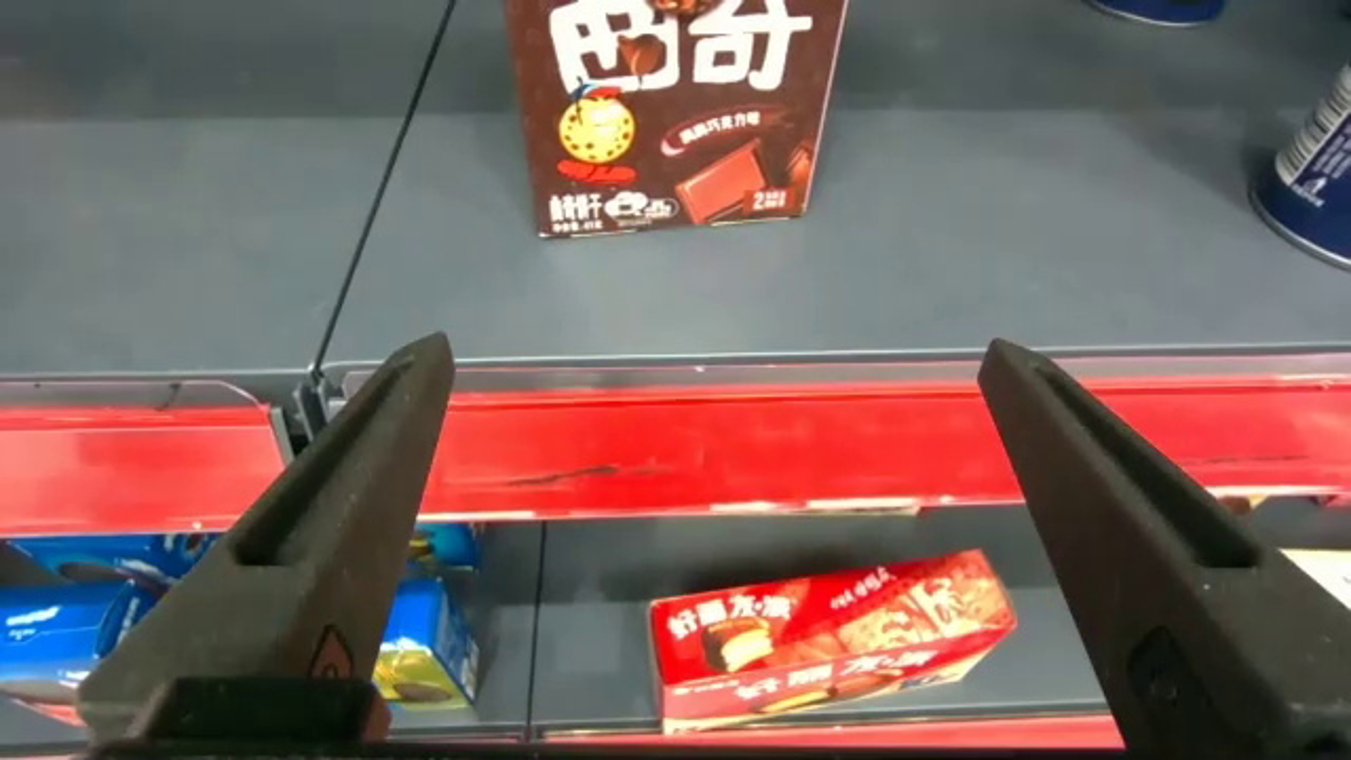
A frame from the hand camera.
true length of the red box (mm): 245
viewer distance to the red box (mm): 462
